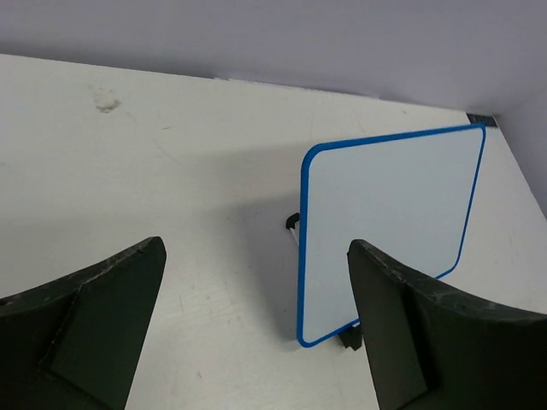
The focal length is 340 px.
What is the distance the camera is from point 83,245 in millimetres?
314

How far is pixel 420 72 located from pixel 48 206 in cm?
57.7

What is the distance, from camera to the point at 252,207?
40.8 cm

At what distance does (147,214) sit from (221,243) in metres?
0.085

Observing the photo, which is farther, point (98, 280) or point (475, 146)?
point (475, 146)

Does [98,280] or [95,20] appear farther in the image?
[95,20]

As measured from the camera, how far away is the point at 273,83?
50.8 centimetres

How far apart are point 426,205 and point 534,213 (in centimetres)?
47.8

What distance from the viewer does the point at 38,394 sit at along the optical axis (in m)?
0.074

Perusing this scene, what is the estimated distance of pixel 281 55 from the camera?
45.5cm

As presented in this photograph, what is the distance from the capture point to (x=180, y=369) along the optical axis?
311 mm

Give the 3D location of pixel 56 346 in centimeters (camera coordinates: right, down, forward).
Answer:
(-4.8, 3.2, 7.6)

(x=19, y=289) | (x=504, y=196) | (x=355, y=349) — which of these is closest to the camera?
(x=19, y=289)

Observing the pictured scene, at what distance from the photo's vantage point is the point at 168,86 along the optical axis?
42.0cm

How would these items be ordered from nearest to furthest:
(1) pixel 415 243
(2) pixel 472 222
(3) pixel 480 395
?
(3) pixel 480 395 < (1) pixel 415 243 < (2) pixel 472 222

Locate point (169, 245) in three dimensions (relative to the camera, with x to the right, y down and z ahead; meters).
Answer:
(-0.101, 0.039, 0.349)

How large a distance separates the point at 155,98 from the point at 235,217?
17.5 cm

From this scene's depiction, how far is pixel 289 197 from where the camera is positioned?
1.435 ft

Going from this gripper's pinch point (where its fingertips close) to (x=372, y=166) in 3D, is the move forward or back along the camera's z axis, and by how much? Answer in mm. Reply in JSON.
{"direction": "forward", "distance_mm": 176}

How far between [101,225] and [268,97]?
11.44 inches

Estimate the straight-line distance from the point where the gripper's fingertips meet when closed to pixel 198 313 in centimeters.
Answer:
21.7

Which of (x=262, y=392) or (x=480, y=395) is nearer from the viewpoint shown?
(x=480, y=395)

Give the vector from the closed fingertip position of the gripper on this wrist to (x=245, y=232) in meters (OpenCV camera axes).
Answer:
(-0.020, 0.012, 0.242)

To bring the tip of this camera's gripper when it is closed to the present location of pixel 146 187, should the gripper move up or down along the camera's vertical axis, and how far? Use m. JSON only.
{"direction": "up", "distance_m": 0.039}

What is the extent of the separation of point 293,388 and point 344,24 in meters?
0.437

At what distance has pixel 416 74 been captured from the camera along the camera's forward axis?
56.9 cm

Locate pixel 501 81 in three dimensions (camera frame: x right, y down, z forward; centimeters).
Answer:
(46.2, -25.0, 65.4)
